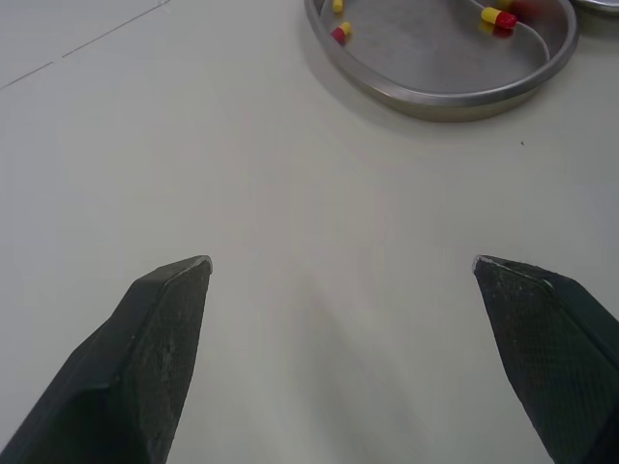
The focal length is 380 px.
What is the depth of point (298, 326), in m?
0.176
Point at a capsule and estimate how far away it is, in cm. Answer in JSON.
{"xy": [504, 19], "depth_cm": 22.6}
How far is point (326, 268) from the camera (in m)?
0.186
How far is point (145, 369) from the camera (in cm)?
6.1
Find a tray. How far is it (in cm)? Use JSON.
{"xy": [427, 57], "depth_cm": 23.2}
